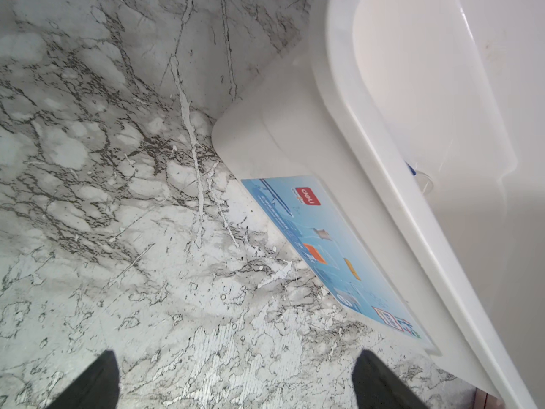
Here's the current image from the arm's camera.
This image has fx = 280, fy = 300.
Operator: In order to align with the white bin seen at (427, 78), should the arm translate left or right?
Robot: right
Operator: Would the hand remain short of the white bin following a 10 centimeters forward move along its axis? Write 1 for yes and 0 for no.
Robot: 1
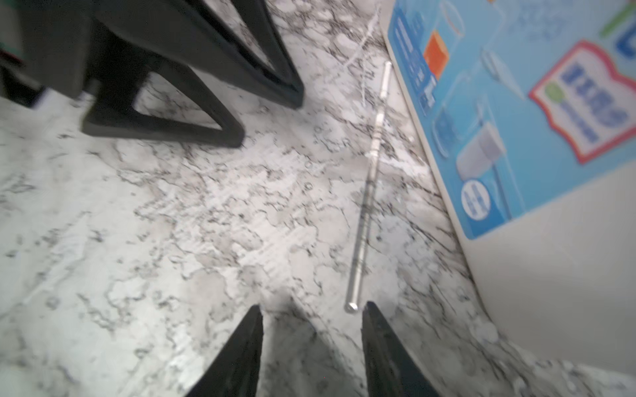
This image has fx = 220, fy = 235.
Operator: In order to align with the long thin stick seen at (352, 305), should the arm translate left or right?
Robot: right
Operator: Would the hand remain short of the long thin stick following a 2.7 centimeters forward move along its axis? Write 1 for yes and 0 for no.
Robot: 0
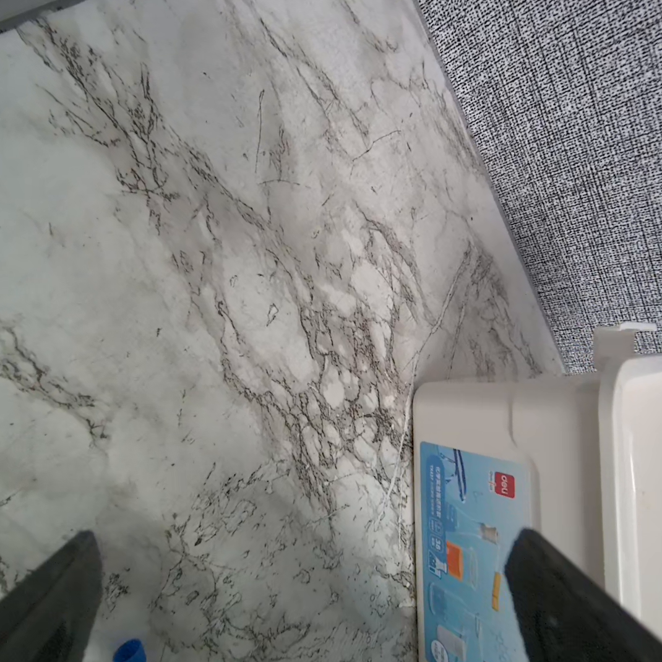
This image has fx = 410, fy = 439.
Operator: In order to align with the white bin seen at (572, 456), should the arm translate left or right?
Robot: right
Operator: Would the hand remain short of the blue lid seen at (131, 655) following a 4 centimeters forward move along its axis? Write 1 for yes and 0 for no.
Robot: 1
